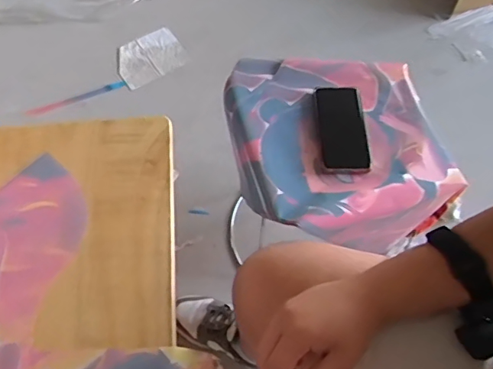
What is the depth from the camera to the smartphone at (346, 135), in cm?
85.5
